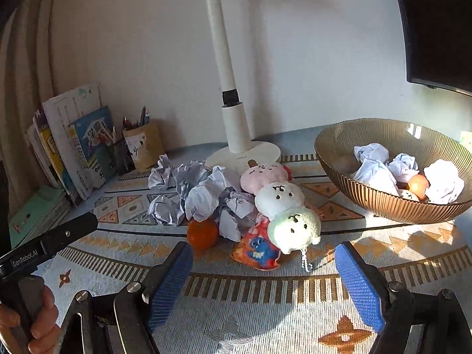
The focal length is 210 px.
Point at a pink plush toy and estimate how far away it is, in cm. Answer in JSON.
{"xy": [260, 176], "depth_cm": 22.4}
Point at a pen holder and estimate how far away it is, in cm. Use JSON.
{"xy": [144, 144], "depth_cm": 43.4}
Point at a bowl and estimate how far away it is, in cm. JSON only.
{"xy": [428, 146], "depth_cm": 28.4}
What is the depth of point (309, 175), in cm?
34.7
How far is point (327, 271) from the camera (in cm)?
19.0
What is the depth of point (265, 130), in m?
0.48
